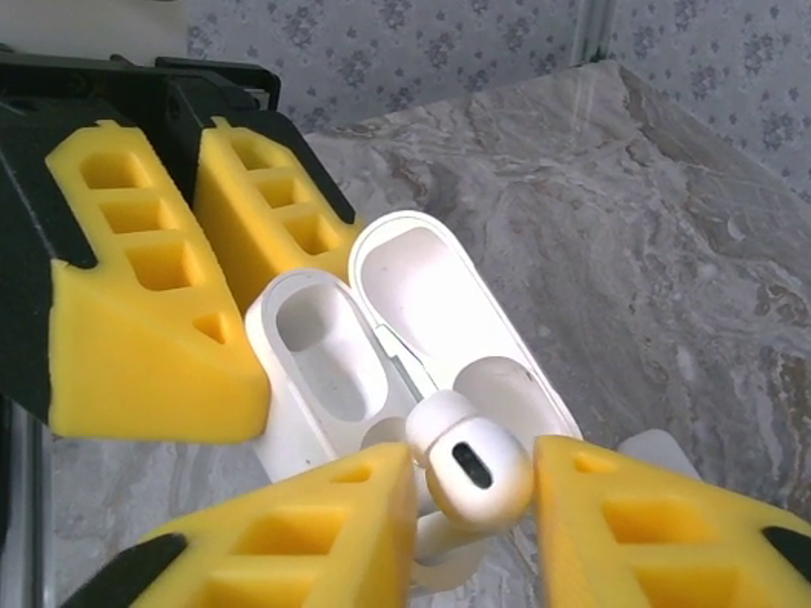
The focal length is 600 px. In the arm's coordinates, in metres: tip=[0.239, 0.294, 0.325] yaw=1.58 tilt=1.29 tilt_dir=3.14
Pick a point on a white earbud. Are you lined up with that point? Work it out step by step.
White earbud: pixel (472, 473)
Where the gripper would land if it went straight down: (473, 466)
Offset right in the picture ~ -0.001 m
Offset up in the picture ~ -0.005 m
Picture right, in the arm's axes = (cos(yaw), sin(yaw)) = (cos(1.58), sin(1.58)) = (-0.009, 1.000)
Picture up, in the arm's axes = (-sin(yaw), cos(yaw)) = (-1.000, -0.009)
Move = offset right * picture right + offset up * picture up = -0.001 * (-0.009, 1.000) + (-0.005) * (-1.000, -0.009) = (0.005, -0.001) m
Target = tip + move = (0.239, 0.294) + (0.005, -0.001) = (0.244, 0.293) m
Distance to move = sqrt(0.005**2 + (-0.001)**2) = 0.005 m
Lined up (within 0.02 m)? 0.005 < 0.02, so yes
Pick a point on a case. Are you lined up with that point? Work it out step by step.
Case: pixel (318, 347)
Where the gripper would land if it went straight down: (473, 466)
Offset right in the picture ~ -0.028 m
Offset up in the picture ~ 0.021 m
Picture right, in the arm's axes = (cos(yaw), sin(yaw)) = (cos(1.58), sin(1.58)) = (-0.009, 1.000)
Picture up, in the arm's axes = (-sin(yaw), cos(yaw)) = (-1.000, -0.009)
Move = offset right * picture right + offset up * picture up = -0.028 * (-0.009, 1.000) + 0.021 * (-1.000, -0.009) = (-0.021, -0.028) m
Target = tip + move = (0.239, 0.294) + (-0.021, -0.028) = (0.218, 0.266) m
Distance to move = sqrt((-0.021)**2 + (-0.028)**2) = 0.035 m
Lined up (within 0.02 m)? 0.035 >= 0.02, so no
